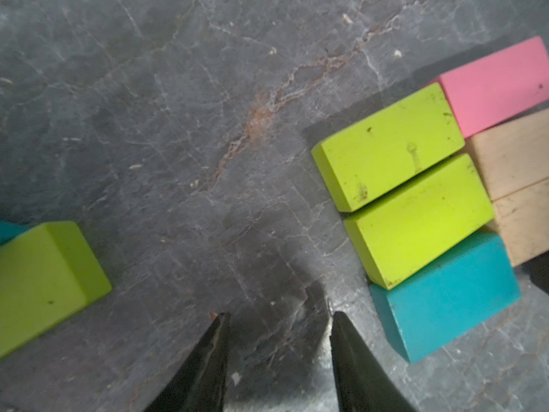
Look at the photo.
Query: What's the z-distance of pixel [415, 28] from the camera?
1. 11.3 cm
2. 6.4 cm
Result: 1
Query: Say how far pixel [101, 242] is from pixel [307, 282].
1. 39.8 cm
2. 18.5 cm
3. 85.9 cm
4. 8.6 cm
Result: 4
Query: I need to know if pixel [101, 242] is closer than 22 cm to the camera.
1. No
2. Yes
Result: 2
